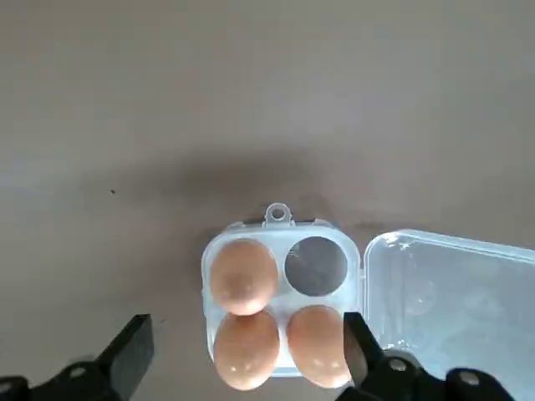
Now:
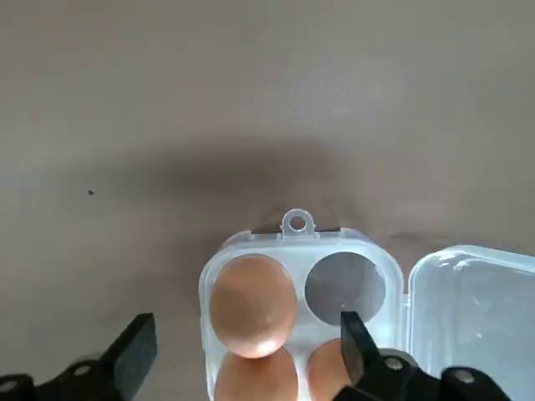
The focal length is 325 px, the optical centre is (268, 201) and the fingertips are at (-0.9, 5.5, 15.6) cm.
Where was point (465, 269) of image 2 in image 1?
[408, 249]
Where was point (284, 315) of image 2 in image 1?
[267, 283]
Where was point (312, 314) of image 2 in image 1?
[290, 286]
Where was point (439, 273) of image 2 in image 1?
[388, 252]
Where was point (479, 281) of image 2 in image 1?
[418, 258]
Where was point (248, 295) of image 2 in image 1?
[240, 270]
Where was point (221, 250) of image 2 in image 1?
[218, 235]
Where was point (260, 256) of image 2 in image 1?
[249, 240]
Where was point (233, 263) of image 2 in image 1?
[228, 246]
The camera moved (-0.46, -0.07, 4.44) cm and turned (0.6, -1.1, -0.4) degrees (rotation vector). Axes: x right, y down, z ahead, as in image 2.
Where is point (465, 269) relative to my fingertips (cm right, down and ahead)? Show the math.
Same point in image 1: (408, 249)
Lens distortion: small
With the camera's turn undone = (408, 249) rotated by (-0.6, 1.1, 0.4) degrees = (415, 254)
Disparity in x = 415 - 465 = -50 px
Pixels from centre = 415 - 268 = 147 px
Depth = (focal length * move right - pixels from centre * move ahead) / disparity = (325 * (-0.46) - 147 * 4.44) / (-50) = (-149.5 - 652.68) / (-50) = -802.18 / (-50) = 16.0 cm
Right of the camera = (x - centre x) * depth / focal length = (465 - 268) * 16.0 / 325 = 9.7 cm
Down from the camera = (y - centre y) * depth / focal length = (269 - 201) * 16.0 / 325 = 3.3 cm
Offset = (right, down, depth) - fingertips = (9.7, 3.3, 16.0) - (-0.9, 5.5, 15.6) = (10.6, -2.2, 0.4) cm
Is that point where the fingertips would close? no
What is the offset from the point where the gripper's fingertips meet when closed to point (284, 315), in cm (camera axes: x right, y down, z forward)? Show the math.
Same point in image 1: (267, 283)
Lens distortion: small
With the camera's turn undone = (267, 283) rotated by (-0.6, 1.1, 0.4) degrees = (273, 287)
Disparity in y = 287 - 315 = -28 px
Pixels from centre = 287 - 201 = 86 px
Depth = (focal length * move down - pixels from centre * move ahead) / disparity = (325 * (-0.07) - 86 * 4.44) / (-28) = (-22.75 - 381.84) / (-28) = -404.59 / (-28) = 14.4 cm
Right of the camera = (x - centre x) * depth / focal length = (284 - 268) * 14.4 / 325 = 0.7 cm
Down from the camera = (y - centre y) * depth / focal length = (315 - 201) * 14.4 / 325 = 5.1 cm
Offset = (right, down, depth) - fingertips = (0.7, 5.1, 14.4) - (-0.9, 5.5, 15.6) = (1.6, -0.4, -1.2) cm
Is that point where the fingertips would close? yes
